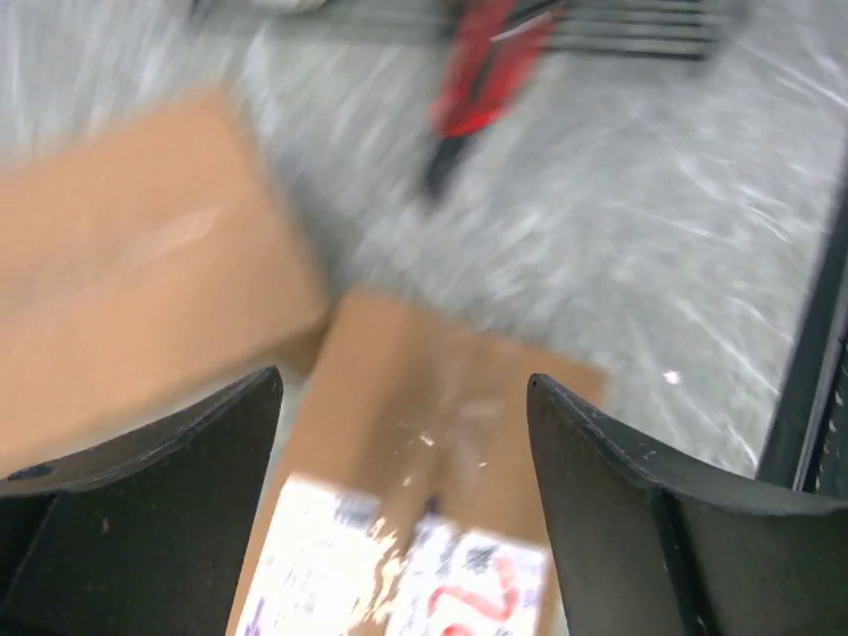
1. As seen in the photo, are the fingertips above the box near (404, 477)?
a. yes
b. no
a. yes
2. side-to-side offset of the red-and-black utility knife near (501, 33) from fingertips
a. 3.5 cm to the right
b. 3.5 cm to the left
a. 3.5 cm to the right
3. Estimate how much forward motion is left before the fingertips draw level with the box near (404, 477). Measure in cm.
2.0 cm.
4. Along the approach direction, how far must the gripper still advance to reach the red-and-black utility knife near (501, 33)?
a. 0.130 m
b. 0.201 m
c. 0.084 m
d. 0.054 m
a. 0.130 m
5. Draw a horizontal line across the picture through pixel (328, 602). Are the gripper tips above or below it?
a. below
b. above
b. above
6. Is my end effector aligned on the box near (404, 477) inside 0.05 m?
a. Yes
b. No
b. No
